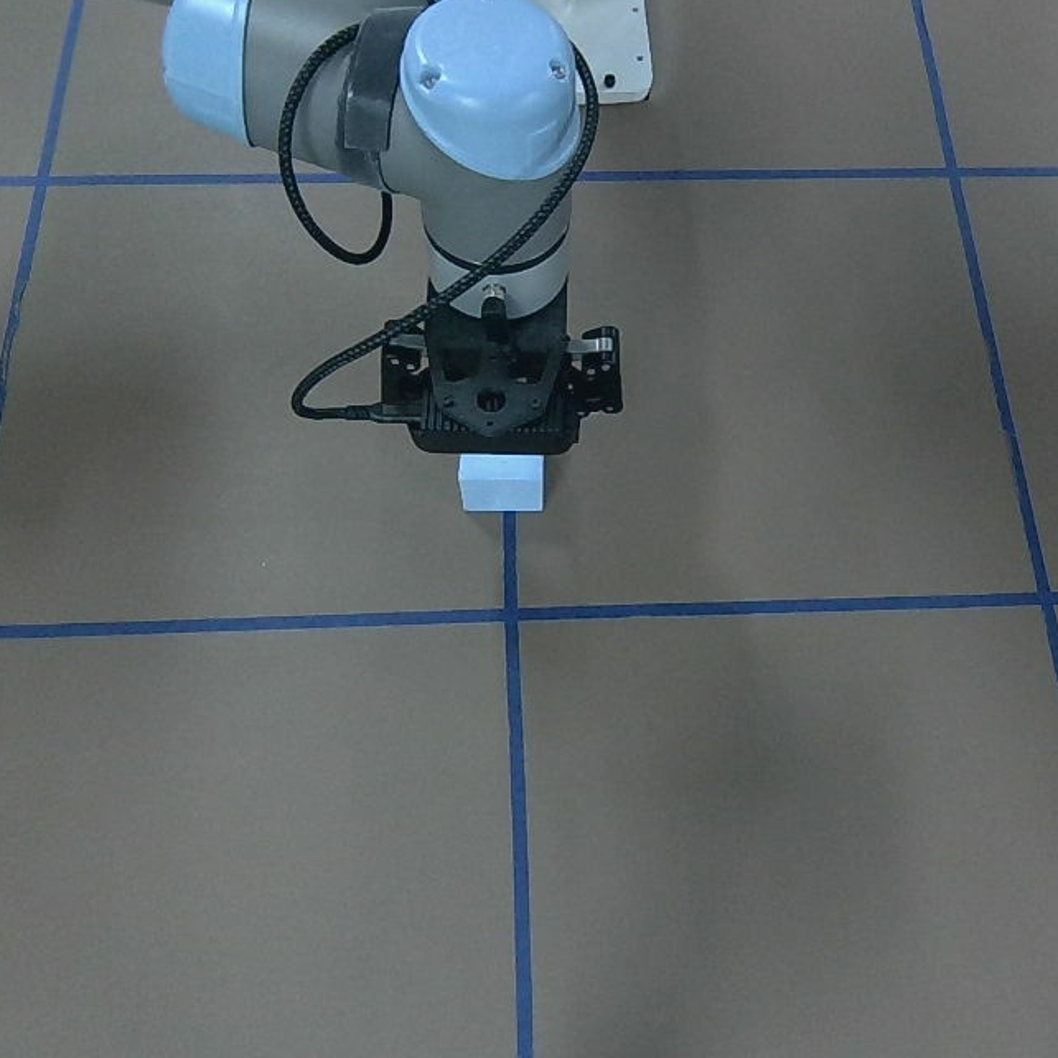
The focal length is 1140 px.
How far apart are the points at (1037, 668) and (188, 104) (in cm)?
68.0
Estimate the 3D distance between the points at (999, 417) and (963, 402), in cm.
3.1
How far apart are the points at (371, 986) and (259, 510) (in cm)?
34.6
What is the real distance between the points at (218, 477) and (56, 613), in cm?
14.9
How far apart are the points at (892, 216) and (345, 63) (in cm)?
62.8
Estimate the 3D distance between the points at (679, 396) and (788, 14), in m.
0.43
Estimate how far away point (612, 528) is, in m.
0.87
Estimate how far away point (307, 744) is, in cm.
78.8
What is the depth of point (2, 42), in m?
1.03
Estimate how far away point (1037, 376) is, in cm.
93.9
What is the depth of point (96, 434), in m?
0.88
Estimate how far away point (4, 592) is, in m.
0.82
